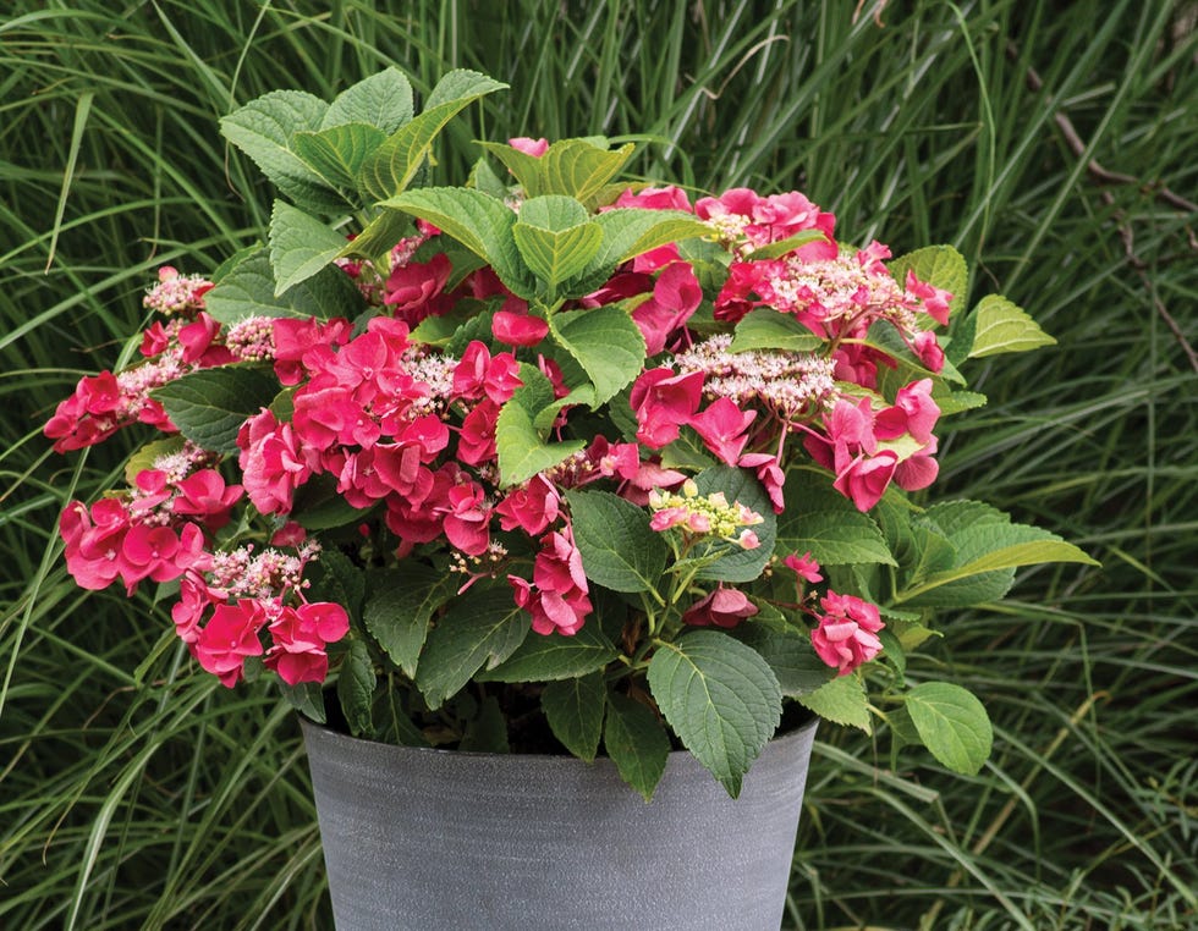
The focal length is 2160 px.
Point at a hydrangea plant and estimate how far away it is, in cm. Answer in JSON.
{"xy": [551, 451], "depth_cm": 148.2}
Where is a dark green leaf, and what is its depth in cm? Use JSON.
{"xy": [716, 700], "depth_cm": 150.1}
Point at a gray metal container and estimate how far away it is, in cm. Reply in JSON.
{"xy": [551, 838], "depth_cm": 157.2}
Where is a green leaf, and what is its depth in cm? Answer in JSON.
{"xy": [988, 545], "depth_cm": 171.2}
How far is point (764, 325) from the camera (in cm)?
161.2
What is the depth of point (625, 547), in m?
1.528
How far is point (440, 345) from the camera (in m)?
1.609
